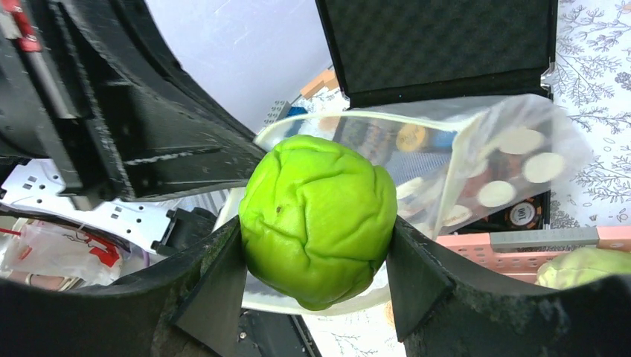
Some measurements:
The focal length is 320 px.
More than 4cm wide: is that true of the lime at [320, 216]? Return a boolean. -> True
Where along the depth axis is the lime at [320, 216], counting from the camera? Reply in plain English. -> Its depth is about 10.8cm.
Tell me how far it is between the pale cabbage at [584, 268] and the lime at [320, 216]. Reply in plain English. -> Roughly 25.1cm in a straight line.
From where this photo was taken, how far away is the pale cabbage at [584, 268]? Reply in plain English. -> 24.5cm.
